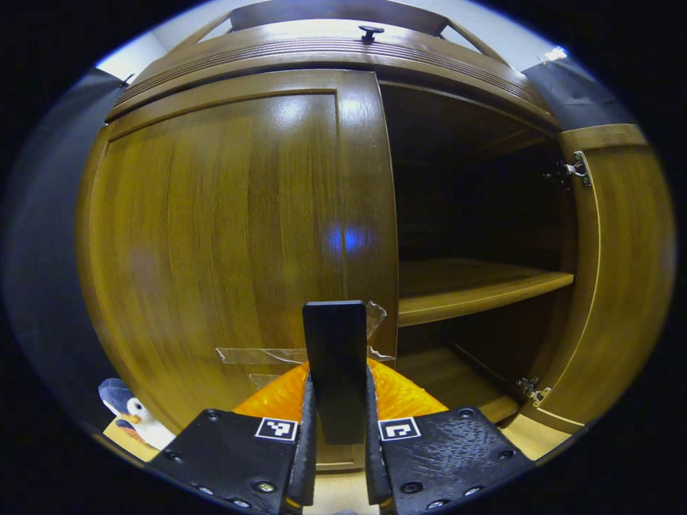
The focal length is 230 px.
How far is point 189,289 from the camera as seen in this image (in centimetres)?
11.6

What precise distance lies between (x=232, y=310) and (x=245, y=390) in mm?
74

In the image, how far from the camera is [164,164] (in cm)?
10.5

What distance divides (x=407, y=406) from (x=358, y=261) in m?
0.09

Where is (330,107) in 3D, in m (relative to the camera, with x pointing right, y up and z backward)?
(-0.009, 0.108, -0.116)

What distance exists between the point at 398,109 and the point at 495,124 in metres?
0.12

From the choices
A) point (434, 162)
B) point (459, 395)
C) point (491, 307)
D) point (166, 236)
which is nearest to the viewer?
point (166, 236)

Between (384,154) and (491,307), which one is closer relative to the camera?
(384,154)

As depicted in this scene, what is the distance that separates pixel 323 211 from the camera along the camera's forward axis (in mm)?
122

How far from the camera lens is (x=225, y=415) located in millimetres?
57

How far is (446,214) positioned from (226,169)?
1.577 feet

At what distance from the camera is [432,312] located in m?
0.14

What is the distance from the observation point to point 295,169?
118 millimetres

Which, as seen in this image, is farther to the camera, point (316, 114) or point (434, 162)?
point (434, 162)

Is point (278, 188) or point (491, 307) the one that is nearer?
point (278, 188)

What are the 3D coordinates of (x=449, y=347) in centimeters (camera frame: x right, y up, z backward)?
(26.2, -25.5, -48.5)

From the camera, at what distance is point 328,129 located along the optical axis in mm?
118

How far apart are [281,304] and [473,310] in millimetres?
133

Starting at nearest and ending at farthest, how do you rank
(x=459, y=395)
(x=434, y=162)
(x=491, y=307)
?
(x=491, y=307) → (x=459, y=395) → (x=434, y=162)

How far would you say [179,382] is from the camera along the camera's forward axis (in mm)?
122

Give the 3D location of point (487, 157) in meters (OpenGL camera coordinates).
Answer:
(0.250, 0.198, -0.305)

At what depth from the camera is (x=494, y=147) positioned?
0.26 metres

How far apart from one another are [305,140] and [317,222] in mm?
57
